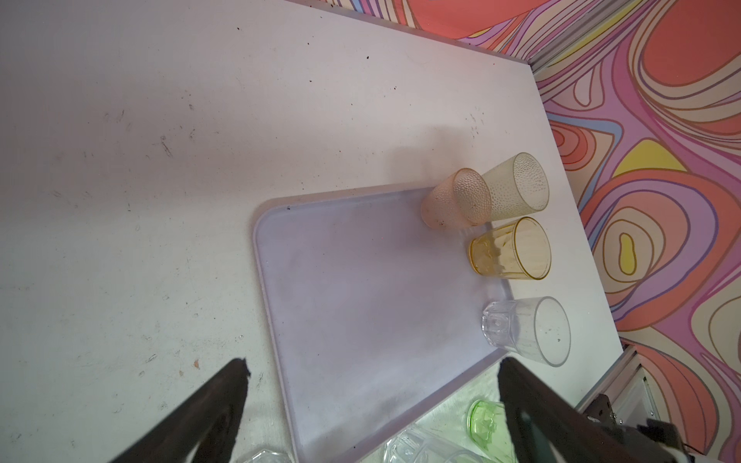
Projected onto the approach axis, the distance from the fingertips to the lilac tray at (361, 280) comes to 20.4cm.
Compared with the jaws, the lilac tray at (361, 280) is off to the left.
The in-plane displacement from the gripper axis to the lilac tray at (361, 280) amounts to 1.0cm to the left and 11.5cm down.
